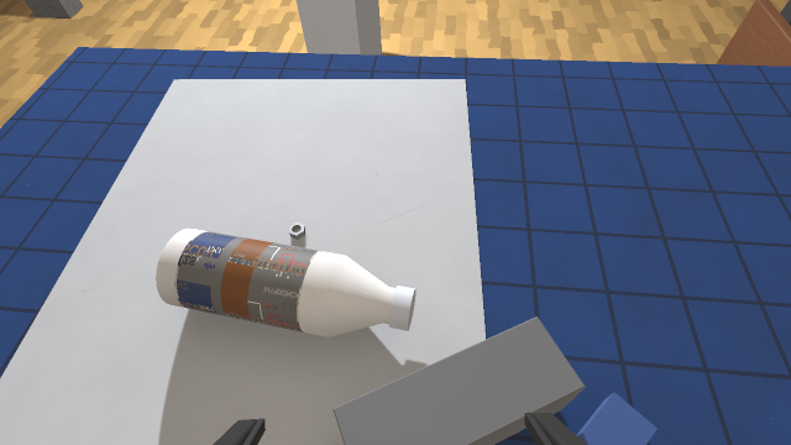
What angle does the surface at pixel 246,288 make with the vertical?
52°
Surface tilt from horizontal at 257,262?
1°
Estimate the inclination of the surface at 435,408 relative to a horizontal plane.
0°
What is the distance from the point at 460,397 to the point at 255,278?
6.1 inches
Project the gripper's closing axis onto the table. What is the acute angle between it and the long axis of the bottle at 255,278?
14°
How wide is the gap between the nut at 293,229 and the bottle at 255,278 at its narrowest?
1.3 inches
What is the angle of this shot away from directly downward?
37°
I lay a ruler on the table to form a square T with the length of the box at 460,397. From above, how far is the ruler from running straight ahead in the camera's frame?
23°
